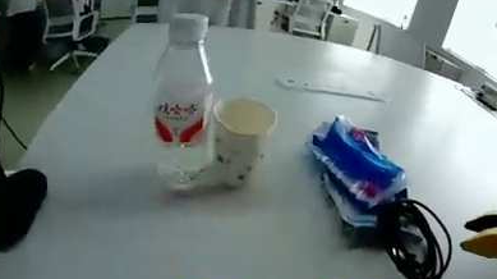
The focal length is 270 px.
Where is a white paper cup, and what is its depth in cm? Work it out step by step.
Position in the image: (244, 122)
Edges: (245, 99), (245, 183)
Size in the image = 183 - 99 = 84 px
True size ≈ 9.5 cm
Distance = focal length * true size / size in the image = 270 * 9.5 / 84 = 30.5 cm
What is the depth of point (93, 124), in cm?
32.5
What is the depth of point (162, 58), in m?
0.199
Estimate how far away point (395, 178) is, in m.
0.305
